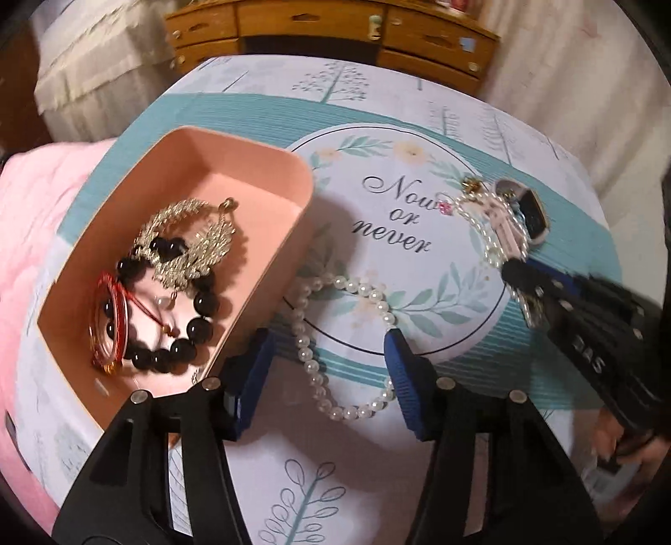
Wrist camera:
Operator: How far back from the lens is the pink tray located at (247, 157) (inches)? Digits only.
Robot: 6.1
Operator: How far back from the lens is the surface at (178, 319) (inches)? Digits only.
Robot: 5.5
Operator: How far back from the lens is the surface at (295, 284) (inches)? Digits only.
Robot: 6.2
Operator: How far back from the lens is the surface at (360, 169) (inches)? Digits only.
Robot: 7.8
